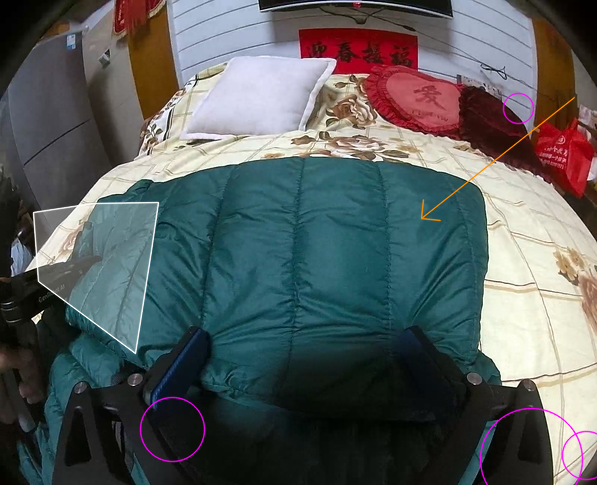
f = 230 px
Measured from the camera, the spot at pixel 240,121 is 55.5 cm away.
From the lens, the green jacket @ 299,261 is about 12.3 cm away.
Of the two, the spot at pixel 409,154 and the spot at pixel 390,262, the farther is the spot at pixel 409,154.
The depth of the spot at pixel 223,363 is 10.4 cm.
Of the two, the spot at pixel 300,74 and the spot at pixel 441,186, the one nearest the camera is the spot at pixel 441,186.
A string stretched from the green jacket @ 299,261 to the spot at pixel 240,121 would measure 61.9 cm.
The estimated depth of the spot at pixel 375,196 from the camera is 13.4 cm.
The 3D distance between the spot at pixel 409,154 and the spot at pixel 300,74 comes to 44.8 cm.
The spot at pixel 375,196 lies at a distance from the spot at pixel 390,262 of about 4.4 cm.
